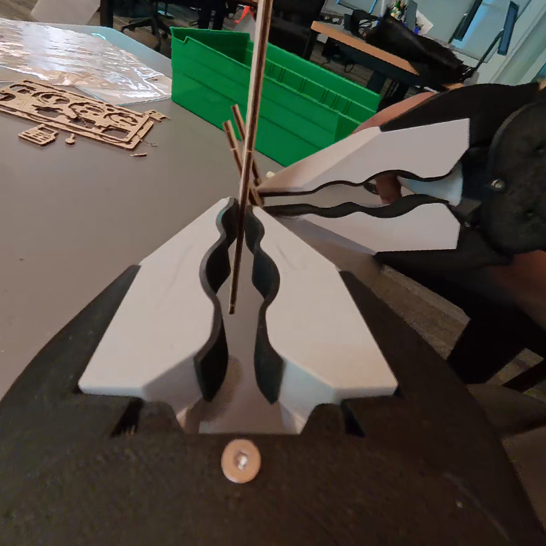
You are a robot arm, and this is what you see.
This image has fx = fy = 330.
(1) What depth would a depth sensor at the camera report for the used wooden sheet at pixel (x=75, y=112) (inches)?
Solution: approx. 14.3 inches
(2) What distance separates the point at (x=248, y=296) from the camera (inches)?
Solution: approx. 10.9 inches
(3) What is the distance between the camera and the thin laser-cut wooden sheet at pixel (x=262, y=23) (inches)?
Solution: approx. 4.0 inches
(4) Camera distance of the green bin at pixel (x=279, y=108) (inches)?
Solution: approx. 16.3 inches
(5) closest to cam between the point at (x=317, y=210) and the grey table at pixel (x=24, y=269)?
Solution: the point at (x=317, y=210)
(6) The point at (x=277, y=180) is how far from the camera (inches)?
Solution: approx. 6.2 inches
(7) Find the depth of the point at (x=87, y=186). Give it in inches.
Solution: approx. 11.7 inches
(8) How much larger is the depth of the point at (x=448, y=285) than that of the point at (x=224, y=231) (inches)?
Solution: approx. 9.6 inches
